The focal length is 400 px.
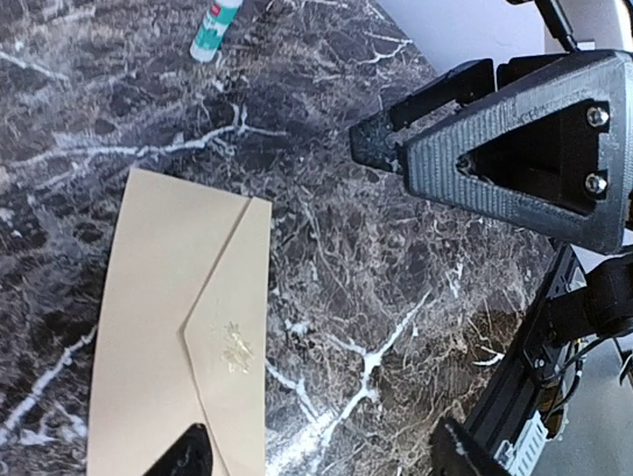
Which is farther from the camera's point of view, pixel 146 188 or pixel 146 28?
pixel 146 28

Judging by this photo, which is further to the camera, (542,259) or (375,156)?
(542,259)

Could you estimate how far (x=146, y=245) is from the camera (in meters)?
0.241

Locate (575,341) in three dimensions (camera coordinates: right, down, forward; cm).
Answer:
(36.5, 14.7, 47.2)

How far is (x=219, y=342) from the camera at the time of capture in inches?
9.50

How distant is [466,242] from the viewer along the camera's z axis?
0.431 m

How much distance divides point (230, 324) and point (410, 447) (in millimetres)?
178

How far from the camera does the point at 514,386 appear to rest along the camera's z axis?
382 millimetres

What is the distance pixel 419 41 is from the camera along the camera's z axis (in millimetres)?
642

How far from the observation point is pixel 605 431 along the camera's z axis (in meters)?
0.463

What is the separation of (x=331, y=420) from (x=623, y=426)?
61.0 cm

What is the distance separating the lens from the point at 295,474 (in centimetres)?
23.4

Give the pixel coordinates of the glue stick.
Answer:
(219,15)

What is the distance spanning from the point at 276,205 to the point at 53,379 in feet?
0.673

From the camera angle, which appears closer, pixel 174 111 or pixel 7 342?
pixel 7 342

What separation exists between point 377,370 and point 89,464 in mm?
217

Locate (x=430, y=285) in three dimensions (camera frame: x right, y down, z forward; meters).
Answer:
(0.109, 0.045, 0.371)

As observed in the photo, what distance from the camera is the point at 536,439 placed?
1.209ft
